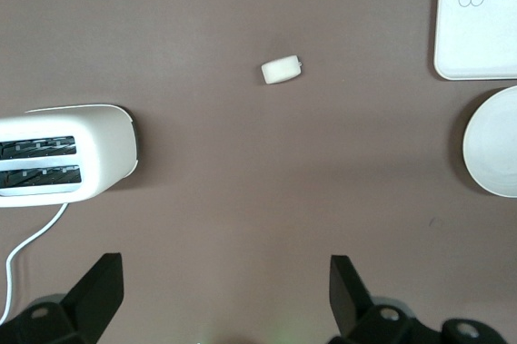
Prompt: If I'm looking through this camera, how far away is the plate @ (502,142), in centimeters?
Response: 62.5 cm

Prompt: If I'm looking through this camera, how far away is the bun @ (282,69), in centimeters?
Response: 59.1 cm

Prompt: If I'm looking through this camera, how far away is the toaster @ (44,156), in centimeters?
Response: 51.4 cm

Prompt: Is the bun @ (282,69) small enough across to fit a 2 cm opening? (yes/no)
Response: no

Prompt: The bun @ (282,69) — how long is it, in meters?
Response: 0.067 m

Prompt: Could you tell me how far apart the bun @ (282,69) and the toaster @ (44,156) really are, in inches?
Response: 15.4 in

